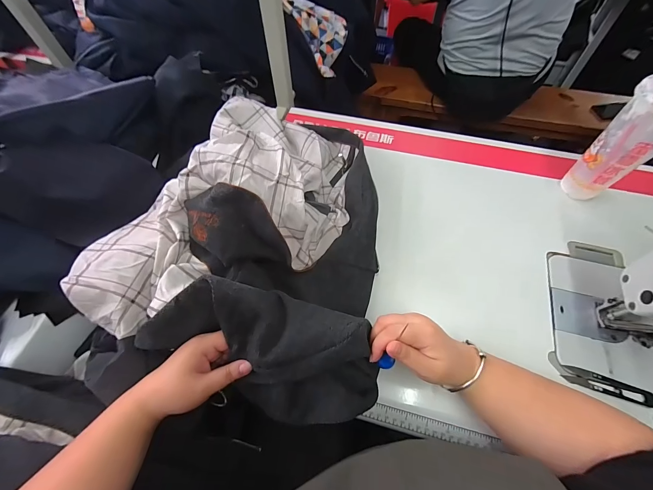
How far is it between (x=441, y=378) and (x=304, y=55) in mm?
674

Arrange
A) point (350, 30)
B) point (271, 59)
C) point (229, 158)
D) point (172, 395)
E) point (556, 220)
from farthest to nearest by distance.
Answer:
point (350, 30)
point (271, 59)
point (556, 220)
point (229, 158)
point (172, 395)

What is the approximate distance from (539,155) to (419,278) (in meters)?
0.354

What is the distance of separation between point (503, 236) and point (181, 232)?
19.62 inches

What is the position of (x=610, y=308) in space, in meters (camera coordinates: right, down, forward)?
(0.389, 0.087, 0.401)

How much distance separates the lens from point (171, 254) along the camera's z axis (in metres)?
0.364

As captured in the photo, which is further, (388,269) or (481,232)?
(481,232)

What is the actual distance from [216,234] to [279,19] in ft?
1.388

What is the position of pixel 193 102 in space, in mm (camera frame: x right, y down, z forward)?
(-266, -284, 585)

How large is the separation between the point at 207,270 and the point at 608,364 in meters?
0.535

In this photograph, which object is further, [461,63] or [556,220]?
[461,63]

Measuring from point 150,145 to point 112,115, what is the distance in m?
0.070

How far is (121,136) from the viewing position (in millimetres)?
522

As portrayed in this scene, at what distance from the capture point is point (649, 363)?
0.384 metres

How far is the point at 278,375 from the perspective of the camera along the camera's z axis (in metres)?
0.313

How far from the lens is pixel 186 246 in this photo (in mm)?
387

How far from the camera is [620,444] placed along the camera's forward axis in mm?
286

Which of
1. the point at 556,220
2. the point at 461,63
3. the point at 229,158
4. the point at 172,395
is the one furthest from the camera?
the point at 461,63

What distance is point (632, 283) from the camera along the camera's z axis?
0.350m

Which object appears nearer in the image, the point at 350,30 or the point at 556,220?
the point at 556,220

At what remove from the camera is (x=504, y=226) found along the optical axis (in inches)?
19.62

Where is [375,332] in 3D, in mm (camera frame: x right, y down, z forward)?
(56, 101, 335)

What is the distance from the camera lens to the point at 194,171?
360 millimetres
